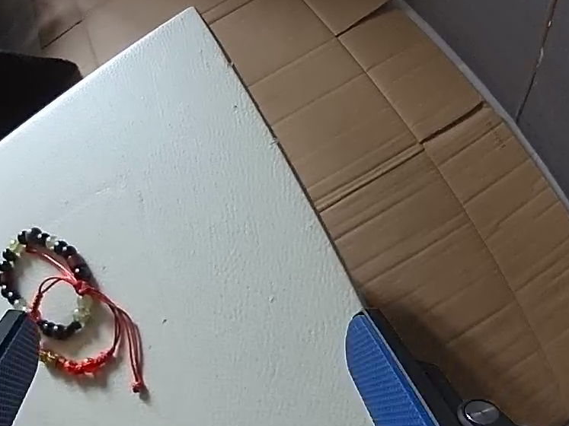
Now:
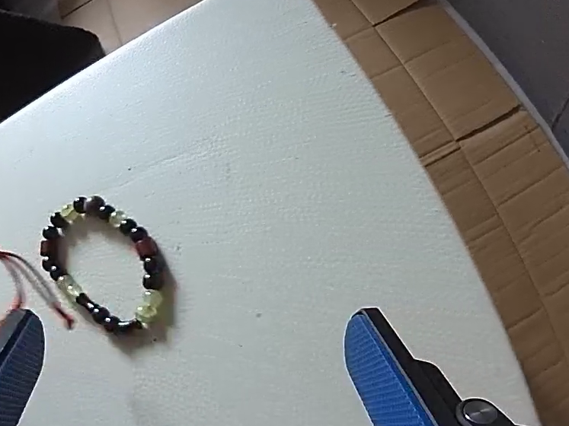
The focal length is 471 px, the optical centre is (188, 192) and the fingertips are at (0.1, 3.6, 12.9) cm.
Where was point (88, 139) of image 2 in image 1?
[35, 179]
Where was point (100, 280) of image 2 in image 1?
[48, 303]
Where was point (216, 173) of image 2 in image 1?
[134, 202]
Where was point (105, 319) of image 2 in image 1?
[64, 337]
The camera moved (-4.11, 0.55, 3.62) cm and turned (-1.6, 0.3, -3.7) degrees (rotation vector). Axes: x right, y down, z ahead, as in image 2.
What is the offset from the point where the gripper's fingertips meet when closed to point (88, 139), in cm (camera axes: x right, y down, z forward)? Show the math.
Match in image 1: (35, 179)
Lens distortion: too large to triangulate
Depth by eye: about 24.0 cm
Right of the camera = (x - centre x) * depth / focal length = (88 - 188) * 24.0 / 471 = -5.1 cm
Down from the camera = (y - centre y) * depth / focal length = (139 - 192) * 24.0 / 471 = -2.7 cm
Offset = (right, down, depth) - fingertips = (-5.1, -2.7, 24.0) - (0.1, 3.6, 12.9) = (-5.2, -6.3, 11.1) cm
Between the fingers? no
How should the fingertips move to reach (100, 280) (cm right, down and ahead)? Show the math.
Match in image 1: (48, 303)
Lens distortion: too large to triangulate
Depth by eye: about 20.7 cm
Right of the camera = (x - centre x) * depth / focal length = (100 - 188) * 20.7 / 471 = -3.9 cm
Down from the camera = (y - centre y) * depth / focal length = (280 - 192) * 20.7 / 471 = 3.9 cm
Offset = (right, down, depth) - fingertips = (-3.9, 3.9, 20.7) - (0.1, 3.6, 12.9) = (-4.0, 0.3, 7.8) cm
Between the fingers? no
